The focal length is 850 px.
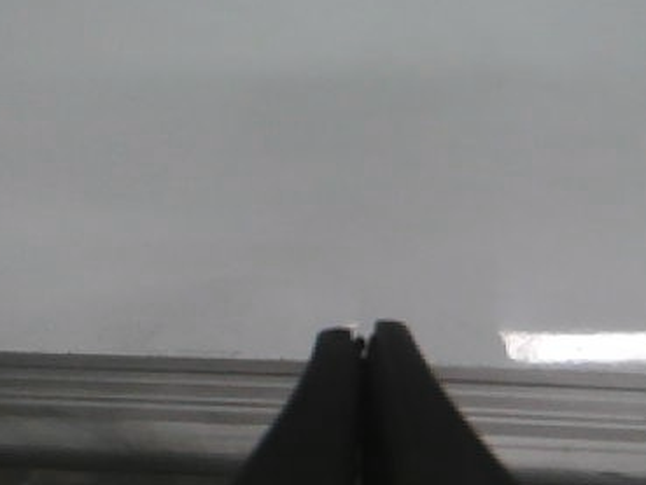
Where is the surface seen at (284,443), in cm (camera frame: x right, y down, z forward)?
(-0.4, 1.9, 8.6)

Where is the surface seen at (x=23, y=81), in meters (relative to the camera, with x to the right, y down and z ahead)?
(-0.081, -0.044, 0.236)

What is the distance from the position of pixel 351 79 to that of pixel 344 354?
133mm

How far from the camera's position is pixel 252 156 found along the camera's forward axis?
0.753 feet

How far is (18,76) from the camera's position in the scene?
0.776 ft

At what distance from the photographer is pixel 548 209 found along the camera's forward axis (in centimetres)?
22.1

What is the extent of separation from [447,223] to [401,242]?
0.01 meters

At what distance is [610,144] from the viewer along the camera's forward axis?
0.22 metres

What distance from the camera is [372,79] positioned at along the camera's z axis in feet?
0.74

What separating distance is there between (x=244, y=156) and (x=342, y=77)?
0.111 feet

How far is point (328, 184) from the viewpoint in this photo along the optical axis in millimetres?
229

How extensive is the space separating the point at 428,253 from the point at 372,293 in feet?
0.06

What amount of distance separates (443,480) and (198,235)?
0.531 feet

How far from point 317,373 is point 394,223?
0.13 meters

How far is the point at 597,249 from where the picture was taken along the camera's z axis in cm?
22.0

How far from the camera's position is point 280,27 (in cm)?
22.8

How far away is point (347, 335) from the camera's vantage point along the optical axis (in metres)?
0.11

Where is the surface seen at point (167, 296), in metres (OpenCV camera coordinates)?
(-0.042, 0.014, 0.236)
